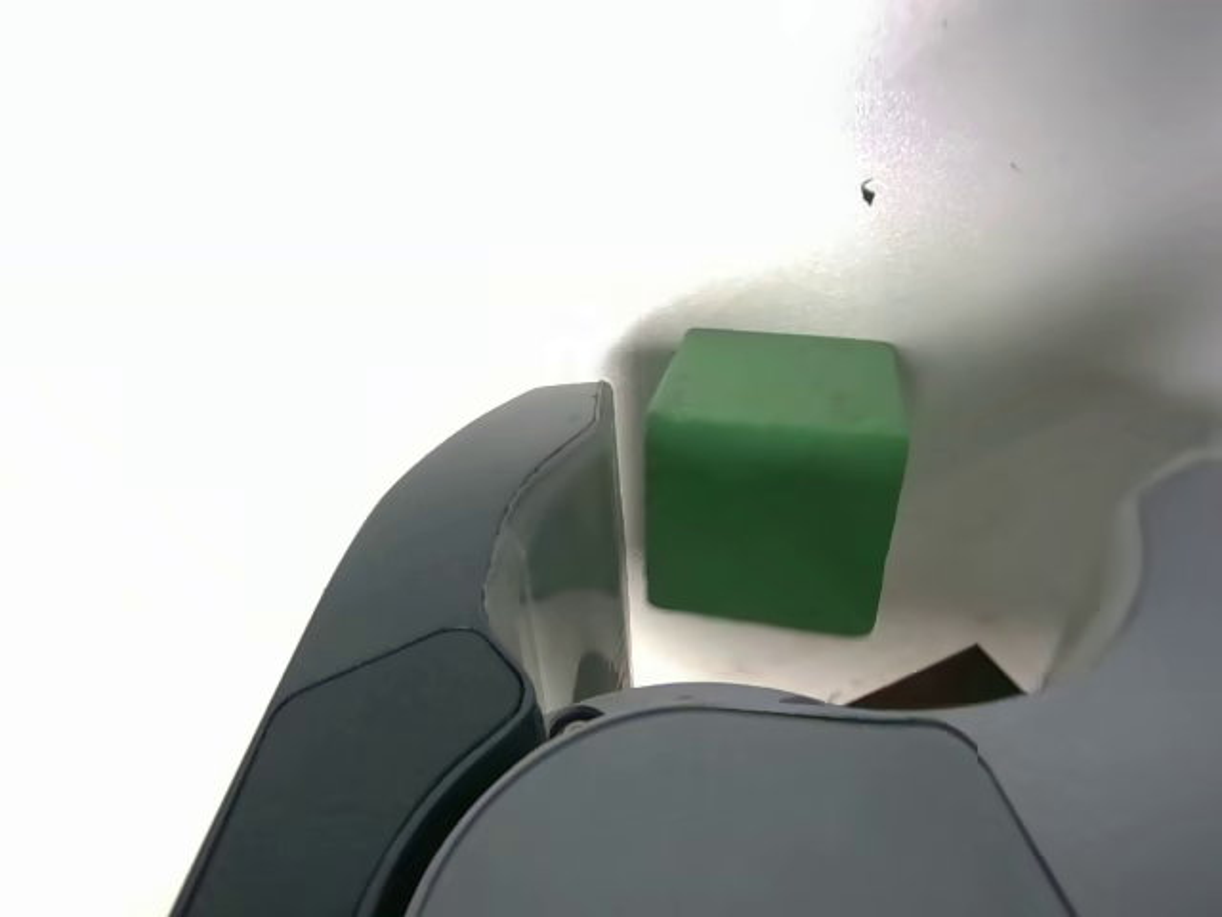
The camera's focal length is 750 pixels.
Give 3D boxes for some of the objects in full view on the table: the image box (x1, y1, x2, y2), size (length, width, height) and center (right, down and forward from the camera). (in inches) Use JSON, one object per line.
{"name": "green cube", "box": [645, 329, 907, 634], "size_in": [1.5, 1.4, 1.8], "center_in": [1.1, 0.0, 5.3]}

